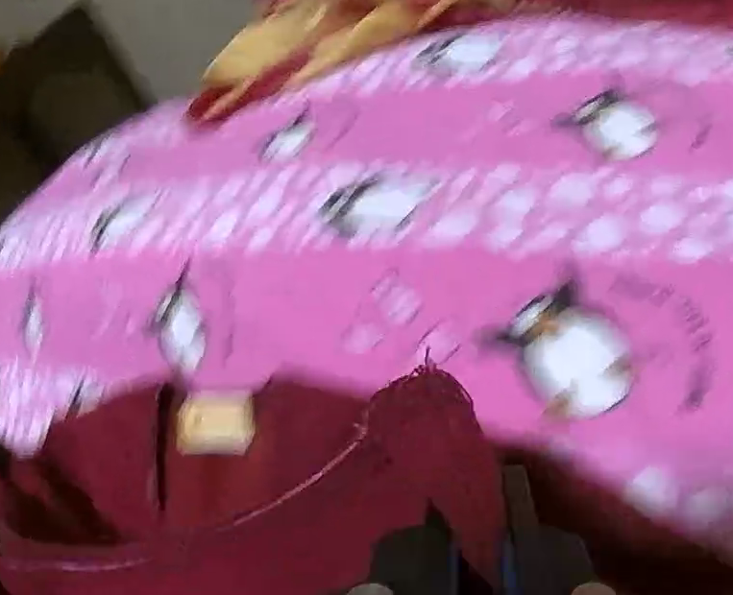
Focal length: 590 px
<question>Which is the closer of the two, the spot at x=563, y=457 or the spot at x=42, y=178? Reply in plain English.</question>
<answer>That would be the spot at x=563, y=457.</answer>
<question>Report the point-to-point distance between the spot at x=469, y=302 and the spot at x=213, y=209. Reply in plain English.</question>
<answer>Best guess: 17.9 cm.</answer>
<question>Could you estimate how far the spot at x=10, y=55 is from the camera? Reply in plain English.</question>
<answer>Depth: 156.6 cm.</answer>
<question>please estimate depth for the spot at x=595, y=177
Reply in plain English.</question>
<answer>24.1 cm.</answer>
<question>Estimate depth: the spot at x=469, y=302. Reply in plain English.</question>
<answer>Approximately 20.3 cm.</answer>
<question>Check: the spot at x=213, y=209 nearer than 50 cm to camera? Answer yes or no.</question>
<answer>yes</answer>
<question>How far back from the lens is the spot at x=628, y=31? Reply in plain English.</question>
<answer>About 31.0 cm.</answer>
